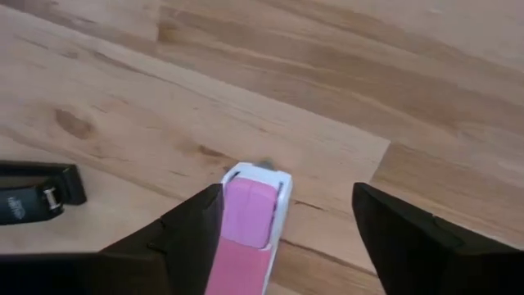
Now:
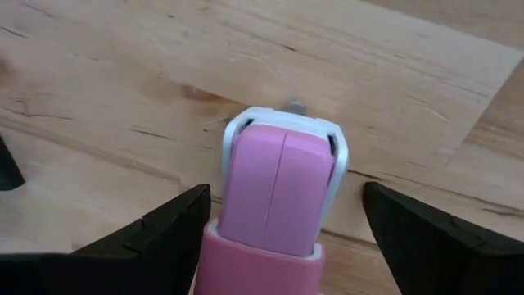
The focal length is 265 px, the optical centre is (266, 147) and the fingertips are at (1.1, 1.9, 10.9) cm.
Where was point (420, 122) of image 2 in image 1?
[341, 175]
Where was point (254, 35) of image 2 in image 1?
[242, 121]
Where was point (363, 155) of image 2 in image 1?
[309, 193]
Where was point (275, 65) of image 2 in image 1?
[255, 138]
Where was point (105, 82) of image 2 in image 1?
[153, 141]
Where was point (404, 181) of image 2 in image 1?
[335, 210]
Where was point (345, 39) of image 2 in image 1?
[294, 127]
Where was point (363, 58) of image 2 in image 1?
[305, 138]
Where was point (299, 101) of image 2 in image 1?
[269, 159]
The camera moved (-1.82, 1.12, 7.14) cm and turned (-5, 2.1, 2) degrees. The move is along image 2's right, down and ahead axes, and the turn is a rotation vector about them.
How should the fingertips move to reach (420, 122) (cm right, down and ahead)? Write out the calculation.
Same point in image 1: (341, 175)
Lens distortion: small
With the camera's turn undone = (341, 175) rotated by (5, -2.1, -2) degrees = (331, 149)
Parallax in x = 331 - 420 = -89 px
Pixels from centre = 331 - 266 = 65 px
Depth = (focal length × move right - pixels from centre × move ahead) / parallax = (265 × (-1.82) - 65 × 7.14) / (-89) = (-482.3 - 464.1) / (-89) = -946.4 / (-89) = 10.6 cm
Right of the camera = (x - centre x) × depth / focal length = (420 - 266) × 10.6 / 265 = 6.2 cm
Down from the camera = (y - centre y) × depth / focal length = (122 - 147) × 10.6 / 265 = -1.0 cm
Offset = (right, down, depth) - fingertips = (6.2, -1.0, 10.6) - (1.1, 1.9, 10.9) = (5.1, -2.9, -0.3) cm
Between the fingers? no
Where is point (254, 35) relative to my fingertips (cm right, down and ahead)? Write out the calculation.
Same point in image 1: (242, 121)
Lens distortion: small
With the camera's turn undone = (242, 121) rotated by (5, -2.1, -2) degrees = (230, 98)
Parallax in y = 98 - 35 = 63 px
Pixels from centre = 98 - 147 = -49 px
Depth = (focal length × move down - pixels from centre × move ahead) / parallax = (265 × 1.12 - (-49) × 7.14) / 63 = (296.8 - (-349.86)) / 63 = 646.66 / 63 = 10.3 cm
Right of the camera = (x - centre x) × depth / focal length = (254 - 266) × 10.3 / 265 = -0.5 cm
Down from the camera = (y - centre y) × depth / focal length = (35 - 147) × 10.3 / 265 = -4.4 cm
Offset = (right, down, depth) - fingertips = (-0.5, -4.4, 10.3) - (1.1, 1.9, 10.9) = (-1.6, -6.3, -0.6) cm
Between the fingers? no
